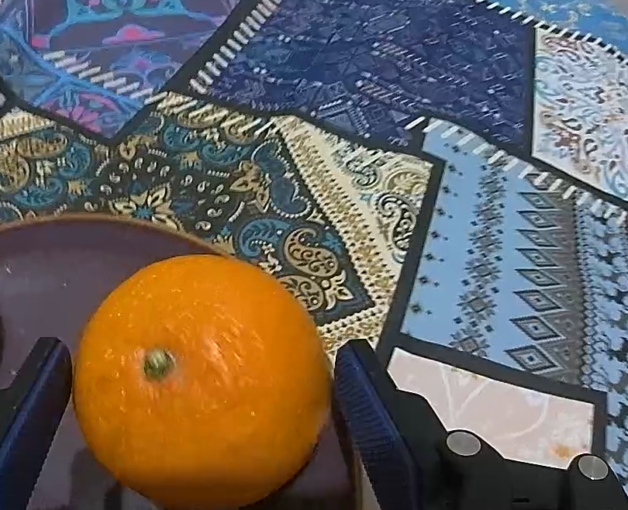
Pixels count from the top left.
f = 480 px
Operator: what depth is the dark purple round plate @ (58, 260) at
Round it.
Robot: 6 in
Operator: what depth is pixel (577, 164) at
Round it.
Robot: 10 in
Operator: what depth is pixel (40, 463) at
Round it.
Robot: 3 in
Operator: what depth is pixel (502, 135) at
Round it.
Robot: 10 in
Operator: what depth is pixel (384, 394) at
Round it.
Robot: 4 in
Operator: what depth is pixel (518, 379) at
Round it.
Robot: 7 in
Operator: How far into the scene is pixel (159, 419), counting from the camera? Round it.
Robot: 4 in
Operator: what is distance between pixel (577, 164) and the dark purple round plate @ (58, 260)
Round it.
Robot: 11 in
